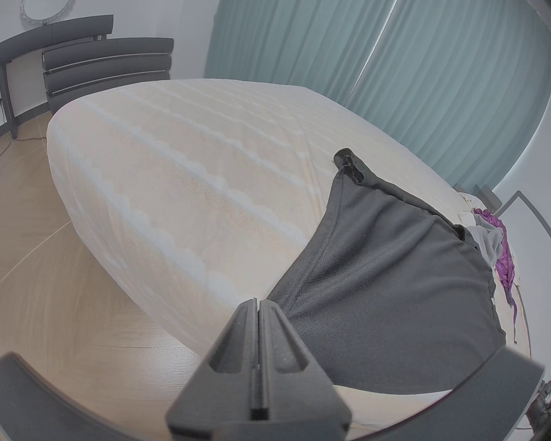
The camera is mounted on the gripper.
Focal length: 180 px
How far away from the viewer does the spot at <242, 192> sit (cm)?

about 16.9 centimetres

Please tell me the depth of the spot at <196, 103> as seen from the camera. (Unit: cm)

about 27.6 centimetres

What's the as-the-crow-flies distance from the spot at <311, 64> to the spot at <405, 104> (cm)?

about 87.0 centimetres

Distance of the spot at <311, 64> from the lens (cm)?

about 124.6 centimetres

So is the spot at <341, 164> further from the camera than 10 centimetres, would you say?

yes

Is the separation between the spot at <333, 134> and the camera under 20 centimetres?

no

